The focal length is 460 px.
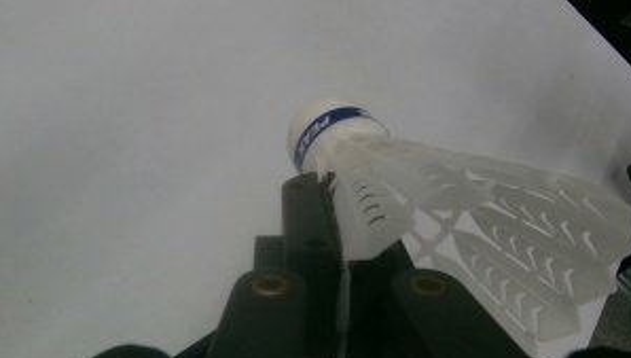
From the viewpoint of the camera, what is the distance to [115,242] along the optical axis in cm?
20.9

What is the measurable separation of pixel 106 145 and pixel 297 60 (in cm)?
13.1

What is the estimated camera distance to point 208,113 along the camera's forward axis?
25.4cm

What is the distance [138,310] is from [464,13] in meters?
0.333

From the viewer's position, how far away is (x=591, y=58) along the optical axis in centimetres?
43.6

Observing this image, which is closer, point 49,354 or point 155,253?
point 49,354

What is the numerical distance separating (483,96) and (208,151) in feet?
0.721

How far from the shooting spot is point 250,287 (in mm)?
73

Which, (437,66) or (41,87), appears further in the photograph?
(437,66)

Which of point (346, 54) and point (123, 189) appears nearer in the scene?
point (123, 189)

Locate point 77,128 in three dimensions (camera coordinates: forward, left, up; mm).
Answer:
(220, 119, 25)

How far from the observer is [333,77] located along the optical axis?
303mm

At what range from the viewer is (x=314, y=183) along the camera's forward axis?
0.109 meters

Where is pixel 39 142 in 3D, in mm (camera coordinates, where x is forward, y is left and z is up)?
(210, 133, 17)

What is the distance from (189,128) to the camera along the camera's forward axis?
9.68 inches

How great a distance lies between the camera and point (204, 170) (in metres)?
0.241

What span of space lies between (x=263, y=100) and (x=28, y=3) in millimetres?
136

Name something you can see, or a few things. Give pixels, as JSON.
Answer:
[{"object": "shuttlecock", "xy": [422, 193]}]
